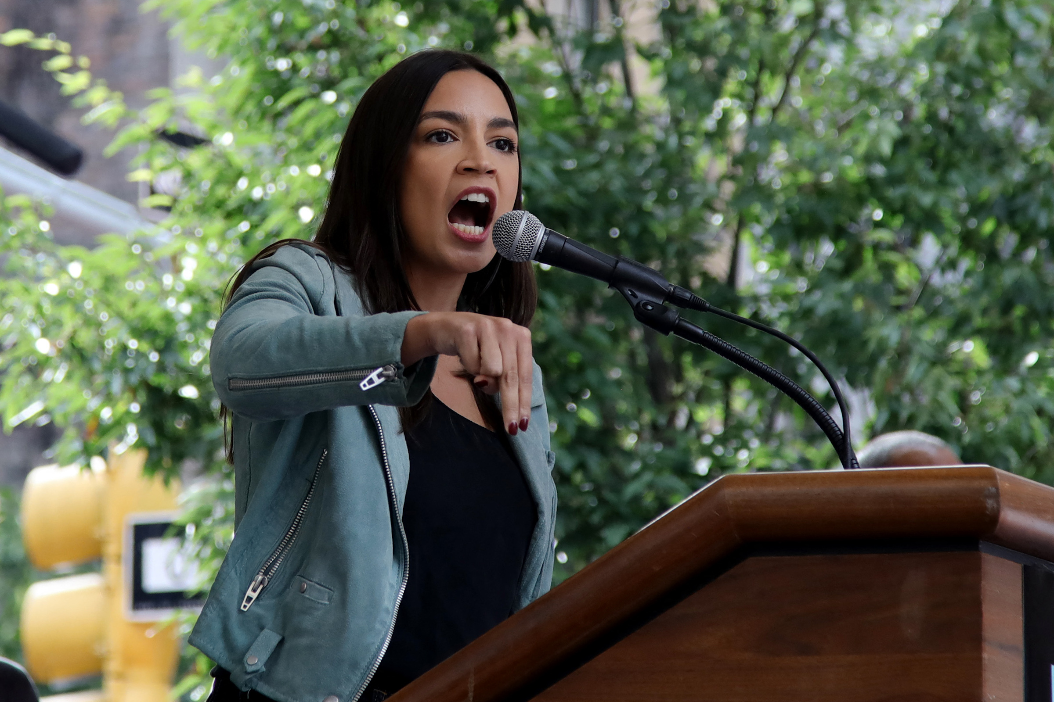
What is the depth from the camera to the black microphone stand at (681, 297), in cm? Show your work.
Opposite edges: (619, 259), (850, 425)
Real size across the line of sight ≈ 23.0 cm
Size in pixels = √((850 − 619)² + (425 − 259)²) = 284 px
Focal length ≈ 5870 px
Depth = focal length × real size ÷ size in pixels = 5870 × 23.0 ÷ 284 = 475.4 cm
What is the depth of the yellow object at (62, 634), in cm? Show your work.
Opposite edges: (62, 577), (62, 680)
Real size across the line of sight ≈ 27.0 cm
Size in pixels = 680 − 577 = 103 px
Depth = focal length × real size ÷ size in pixels = 5870 × 27.0 ÷ 103 = 1538.7 cm
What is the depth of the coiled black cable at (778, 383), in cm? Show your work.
Opposite edges: (679, 319), (857, 461)
Real size across the line of sight ≈ 18.4 cm
Size in pixels = √((857 − 679)² + (461 − 319)²) = 228 px
Depth = focal length × real size ÷ size in pixels = 5870 × 18.4 ÷ 228 = 473.7 cm
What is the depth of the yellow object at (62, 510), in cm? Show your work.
Opposite edges: (56, 464), (56, 567)
Real size across the line of sight ≈ 27.1 cm
Size in pixels = 567 − 464 = 103 px
Depth = focal length × real size ÷ size in pixels = 5870 × 27.1 ÷ 103 = 1544.4 cm
